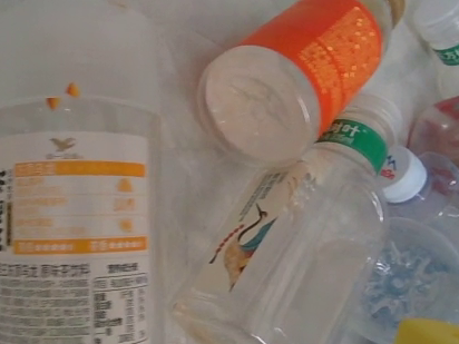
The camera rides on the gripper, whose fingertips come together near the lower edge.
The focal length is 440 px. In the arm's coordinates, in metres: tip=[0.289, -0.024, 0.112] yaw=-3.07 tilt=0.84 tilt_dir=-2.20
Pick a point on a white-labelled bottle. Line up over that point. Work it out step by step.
White-labelled bottle: at (70, 276)
Spot straight below the gripper: (92, 318)
Gap right in the image ≈ -0.005 m
Gap up in the image ≈ 0.011 m
Image right, in the arm's axes = (cos(yaw), sin(yaw)) = (cos(-3.07), sin(-3.07)) = (-0.997, -0.072)
Image up, in the arm's axes = (-sin(yaw), cos(yaw)) = (0.072, -0.997)
Move = gap right * image right + gap up * image up = -0.005 * (-0.997, -0.072) + 0.011 * (0.072, -0.997) = (0.006, -0.011) m
Goal = tip + move = (0.289, -0.024) + (0.006, -0.011) = (0.295, -0.035) m
Distance to move = sqrt(0.006^2 + (-0.011)^2) = 0.013 m
Lined up before the move (within 0.02 m)? 0.013 < 0.02, so yes
